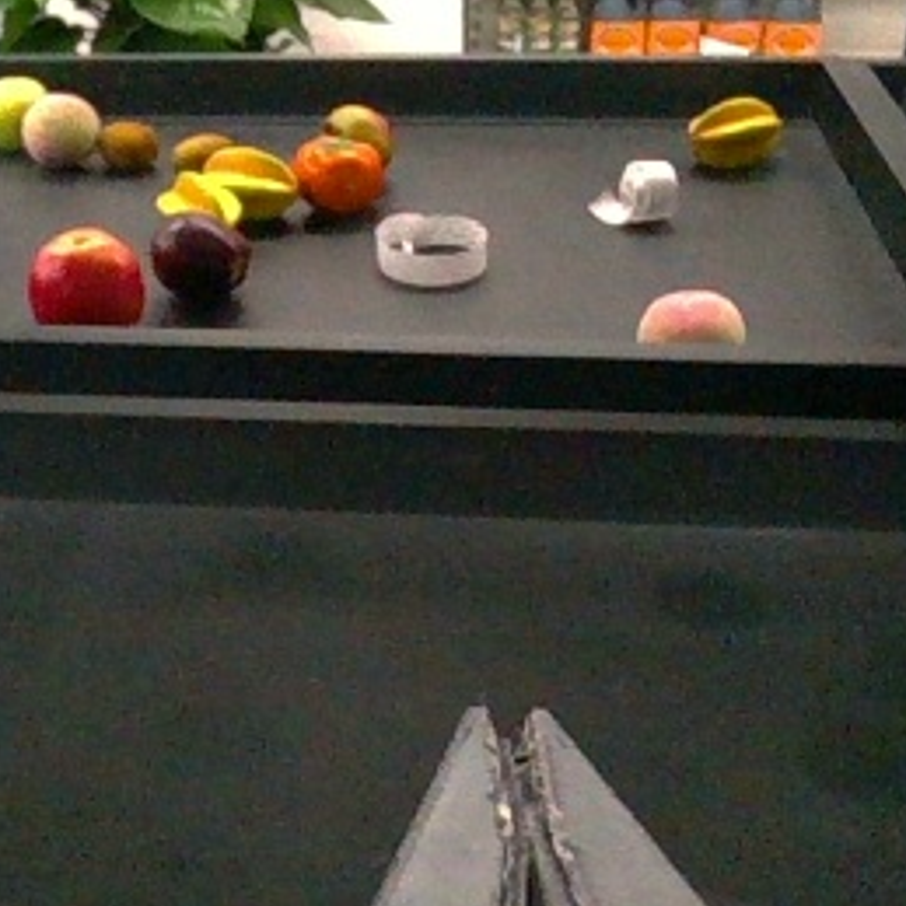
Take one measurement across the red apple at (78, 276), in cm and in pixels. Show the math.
True size ≈ 8.8 cm
Opposite edges: (29, 276), (141, 276)
Size in pixels = 141 - 29 = 112 px
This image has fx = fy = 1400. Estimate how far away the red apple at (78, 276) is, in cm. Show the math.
Distance = focal length × true size / size in pixels = 1400 × 8.8 / 112 = 110.0 cm
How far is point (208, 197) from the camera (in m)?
1.27
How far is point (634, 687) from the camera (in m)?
0.76
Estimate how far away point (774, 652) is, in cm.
78.3
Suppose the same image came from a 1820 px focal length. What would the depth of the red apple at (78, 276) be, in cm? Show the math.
Distance = focal length × true size / size in pixels = 1820 × 8.8 / 112 = 143.0 cm
